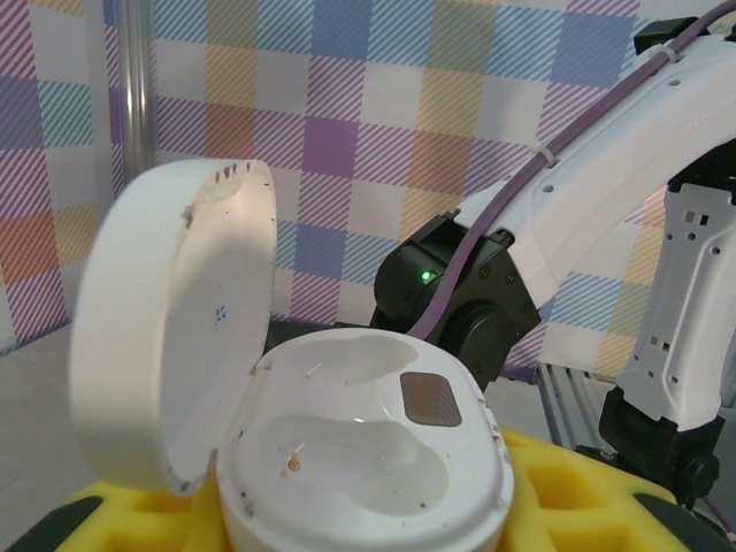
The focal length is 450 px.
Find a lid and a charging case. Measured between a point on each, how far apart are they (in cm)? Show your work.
Lid: pixel (136, 373), depth ≈ 5.0 cm
Charging case: pixel (349, 439), depth ≈ 6.5 cm
Gap across the image ≈ 2.7 cm
Depth gap = 6.5 − 5.0 = 1.5 cm
Distance = √(gap across the image² + depth gap²) = √(2.7² + 1.5²) = 3.1 cm
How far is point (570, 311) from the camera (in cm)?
71.6
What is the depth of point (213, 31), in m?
0.70
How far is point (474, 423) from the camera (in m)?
0.07
